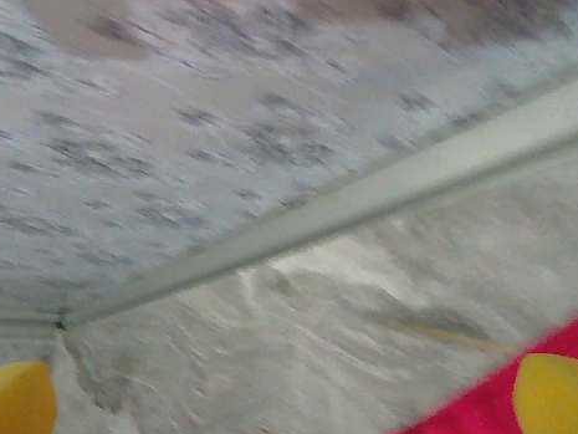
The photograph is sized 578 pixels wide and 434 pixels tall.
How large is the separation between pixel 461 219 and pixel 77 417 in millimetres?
436

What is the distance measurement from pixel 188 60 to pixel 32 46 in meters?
0.048

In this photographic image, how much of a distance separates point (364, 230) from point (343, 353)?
0.055 meters

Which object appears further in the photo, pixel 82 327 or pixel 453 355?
pixel 82 327

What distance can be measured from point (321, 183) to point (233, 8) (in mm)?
133

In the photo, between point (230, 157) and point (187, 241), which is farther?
point (187, 241)

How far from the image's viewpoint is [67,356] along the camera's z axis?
1.729 feet

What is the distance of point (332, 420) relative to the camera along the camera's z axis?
21.5 cm

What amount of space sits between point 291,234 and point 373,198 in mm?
65

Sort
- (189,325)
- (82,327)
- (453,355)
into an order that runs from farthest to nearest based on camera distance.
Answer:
(82,327) > (189,325) > (453,355)

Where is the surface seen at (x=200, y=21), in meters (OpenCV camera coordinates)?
(-0.026, -0.058, 0.142)

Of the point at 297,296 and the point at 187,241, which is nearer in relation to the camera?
the point at 297,296

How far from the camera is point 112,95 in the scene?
6.88 inches

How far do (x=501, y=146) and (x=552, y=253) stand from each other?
0.042m

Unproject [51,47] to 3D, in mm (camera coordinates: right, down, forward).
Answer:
(-75, -53, 148)

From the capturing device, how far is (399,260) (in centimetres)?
20.1

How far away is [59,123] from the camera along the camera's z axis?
191mm

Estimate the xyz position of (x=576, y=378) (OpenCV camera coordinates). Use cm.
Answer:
(4.7, 2.6, 8.0)

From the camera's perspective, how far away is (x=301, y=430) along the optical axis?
9.02 inches

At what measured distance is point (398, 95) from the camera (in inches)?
7.22

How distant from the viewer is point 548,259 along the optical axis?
0.510 ft

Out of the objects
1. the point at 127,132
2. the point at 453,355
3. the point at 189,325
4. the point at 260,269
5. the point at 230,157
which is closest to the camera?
the point at 453,355

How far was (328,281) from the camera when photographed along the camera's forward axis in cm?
23.2
